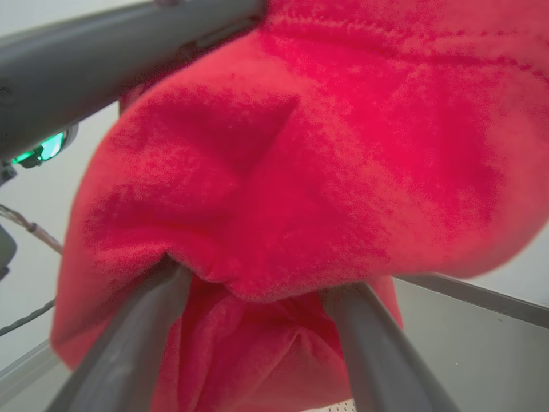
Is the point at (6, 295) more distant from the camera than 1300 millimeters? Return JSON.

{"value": false}

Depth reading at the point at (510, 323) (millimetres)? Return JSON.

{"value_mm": 547}

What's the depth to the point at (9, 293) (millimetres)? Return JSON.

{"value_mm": 553}

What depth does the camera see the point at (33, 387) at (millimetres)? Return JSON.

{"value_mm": 522}

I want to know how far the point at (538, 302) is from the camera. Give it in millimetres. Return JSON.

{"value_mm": 505}

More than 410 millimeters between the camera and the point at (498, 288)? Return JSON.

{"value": true}

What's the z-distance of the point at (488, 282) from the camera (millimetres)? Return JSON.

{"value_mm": 548}

